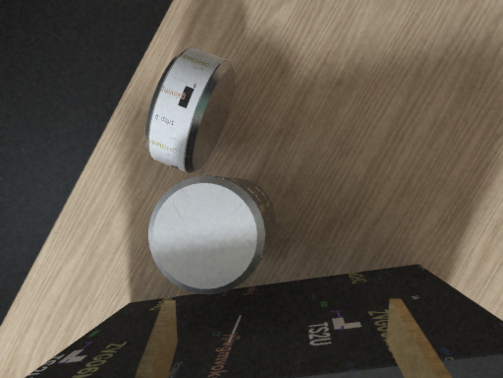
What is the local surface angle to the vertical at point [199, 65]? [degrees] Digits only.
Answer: 49
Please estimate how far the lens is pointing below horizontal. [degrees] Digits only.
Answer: 84
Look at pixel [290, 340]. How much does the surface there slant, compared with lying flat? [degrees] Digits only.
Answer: 90
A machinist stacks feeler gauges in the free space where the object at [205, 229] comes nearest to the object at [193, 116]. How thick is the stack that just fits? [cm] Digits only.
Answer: 1.1
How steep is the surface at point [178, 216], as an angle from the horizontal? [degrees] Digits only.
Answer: 0
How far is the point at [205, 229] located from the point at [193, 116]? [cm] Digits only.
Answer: 7.9
